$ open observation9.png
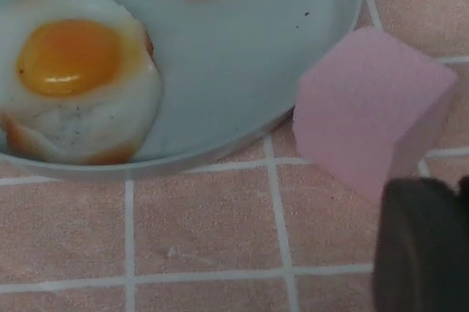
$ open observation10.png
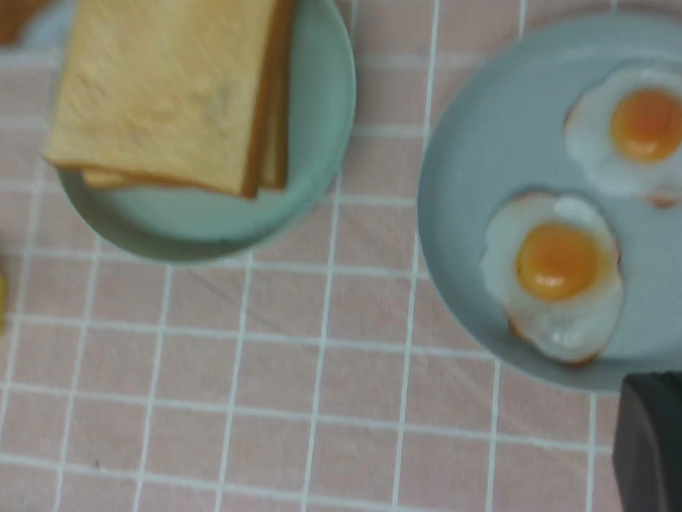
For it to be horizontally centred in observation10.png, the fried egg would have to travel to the left.
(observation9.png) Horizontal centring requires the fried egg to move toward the right.
